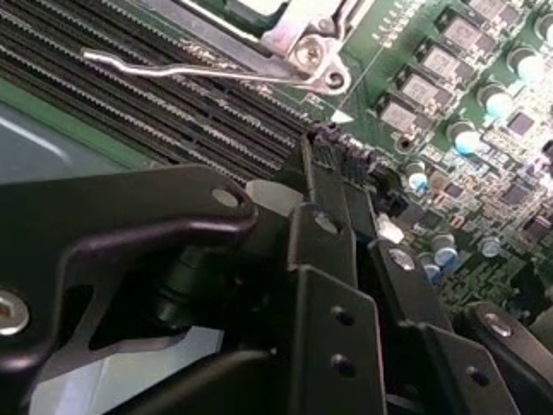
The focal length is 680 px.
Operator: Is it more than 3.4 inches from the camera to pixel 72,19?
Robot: yes
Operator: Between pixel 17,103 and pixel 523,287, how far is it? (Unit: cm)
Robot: 18.4 centimetres
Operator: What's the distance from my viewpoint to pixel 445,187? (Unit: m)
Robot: 0.230 metres
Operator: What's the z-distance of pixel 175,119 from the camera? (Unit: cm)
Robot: 21.6 centimetres
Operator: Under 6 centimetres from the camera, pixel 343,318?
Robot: no
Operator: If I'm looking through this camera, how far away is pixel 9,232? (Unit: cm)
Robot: 8.3 centimetres
